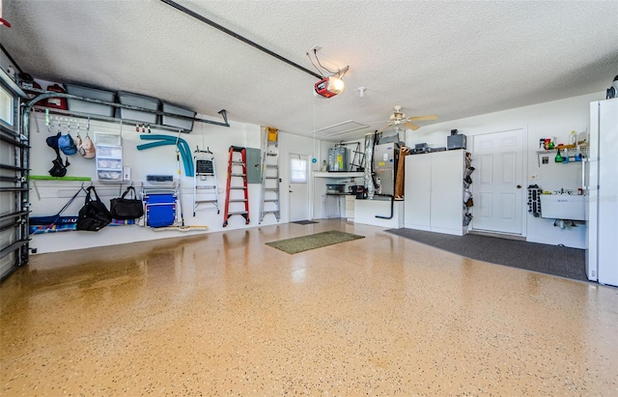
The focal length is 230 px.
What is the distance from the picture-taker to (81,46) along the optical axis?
8.44ft

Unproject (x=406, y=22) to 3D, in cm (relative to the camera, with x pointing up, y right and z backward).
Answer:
(168, 93, -217)

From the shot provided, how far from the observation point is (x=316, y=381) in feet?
3.97

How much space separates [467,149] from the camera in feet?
17.1

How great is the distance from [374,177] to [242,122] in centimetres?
364

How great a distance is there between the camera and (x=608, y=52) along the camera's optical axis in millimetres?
2629

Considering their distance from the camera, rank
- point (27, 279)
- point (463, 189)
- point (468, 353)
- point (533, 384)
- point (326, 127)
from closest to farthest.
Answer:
point (533, 384), point (468, 353), point (27, 279), point (463, 189), point (326, 127)

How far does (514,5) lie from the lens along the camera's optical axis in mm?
1965

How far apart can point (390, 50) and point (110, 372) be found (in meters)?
3.62

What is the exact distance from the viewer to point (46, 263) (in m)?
3.11

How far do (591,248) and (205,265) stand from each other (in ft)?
15.2

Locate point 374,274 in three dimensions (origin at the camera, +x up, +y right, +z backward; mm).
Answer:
(-918, 785, -2723)

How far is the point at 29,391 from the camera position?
1.14 metres

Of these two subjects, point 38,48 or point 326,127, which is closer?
point 38,48

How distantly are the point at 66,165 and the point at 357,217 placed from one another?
615 cm

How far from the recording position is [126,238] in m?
4.20

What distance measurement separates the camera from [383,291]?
2.29 metres

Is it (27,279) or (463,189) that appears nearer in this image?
(27,279)

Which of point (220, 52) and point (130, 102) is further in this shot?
point (130, 102)

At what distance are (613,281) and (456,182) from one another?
2838 millimetres

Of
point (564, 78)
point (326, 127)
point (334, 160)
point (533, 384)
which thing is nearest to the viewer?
point (533, 384)

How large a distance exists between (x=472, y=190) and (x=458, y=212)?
0.71 metres

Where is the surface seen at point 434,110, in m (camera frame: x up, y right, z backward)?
(1.79, 2.55, -4.61)
